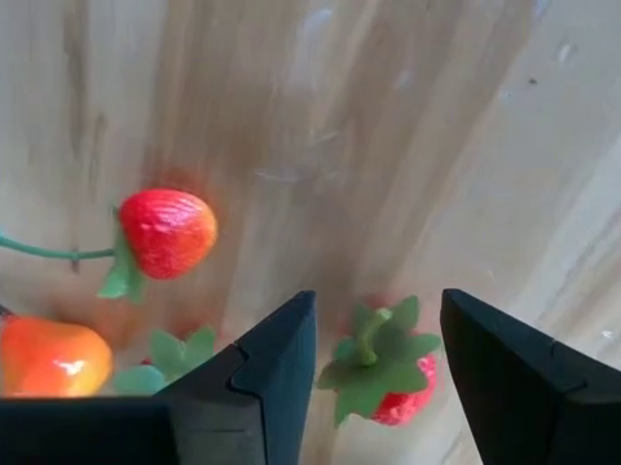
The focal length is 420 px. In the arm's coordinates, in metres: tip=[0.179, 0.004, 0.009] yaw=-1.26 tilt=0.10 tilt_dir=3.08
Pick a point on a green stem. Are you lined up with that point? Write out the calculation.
Green stem: at (53, 252)
Where the gripper would land: (383, 260)
Error right in the image: about -0.103 m
Error up in the image: about 0.002 m
Image right, in the arm's axes = (cos(yaw), sin(yaw)) = (cos(-1.26), sin(-1.26)) = (0.306, -0.952)
Image up, in the arm's axes = (-sin(yaw), cos(yaw)) = (0.952, 0.306)
Move = error right * image right + error up * image up = -0.103 * (0.306, -0.952) + 0.002 * (0.952, 0.306) = (-0.030, 0.099) m
New position = tip + move = (0.179, 0.004) + (-0.030, 0.099) = (0.149, 0.103) m
Length of the move = sqrt((-0.030)^2 + 0.099^2) = 0.103 m
Lined up (within 0.02 m)? 0.103 >= 0.02, so no
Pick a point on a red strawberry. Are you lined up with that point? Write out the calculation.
Red strawberry: at (392, 392)
Where the gripper would land: (383, 260)
Error right in the image: about 0.003 m
Error up in the image: about -0.024 m
Image right, in the arm's axes = (cos(yaw), sin(yaw)) = (cos(-1.26), sin(-1.26)) = (0.306, -0.952)
Image up, in the arm's axes = (-sin(yaw), cos(yaw)) = (0.952, 0.306)
Move = error right * image right + error up * image up = 0.003 * (0.306, -0.952) + (-0.024) * (0.952, 0.306) = (-0.022, -0.010) m
New position = tip + move = (0.179, 0.004) + (-0.022, -0.010) = (0.157, -0.006) m
Length of the move = sqrt((-0.022)^2 + (-0.010)^2) = 0.024 m
Lined up (within 0.02 m)? 0.024 >= 0.02, so no
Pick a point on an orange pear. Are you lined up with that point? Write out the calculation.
Orange pear: at (51, 357)
Where the gripper would land: (383, 260)
Error right in the image: about -0.102 m
Error up in the image: about -0.026 m
Image right, in the arm's axes = (cos(yaw), sin(yaw)) = (cos(-1.26), sin(-1.26)) = (0.306, -0.952)
Image up, in the arm's axes = (-sin(yaw), cos(yaw)) = (0.952, 0.306)
Move = error right * image right + error up * image up = -0.102 * (0.306, -0.952) + (-0.026) * (0.952, 0.306) = (-0.056, 0.089) m
New position = tip + move = (0.179, 0.004) + (-0.056, 0.089) = (0.123, 0.093) m
Length of the move = sqrt((-0.056)^2 + 0.089^2) = 0.105 m
Lined up (within 0.02 m)? 0.105 >= 0.02, so no
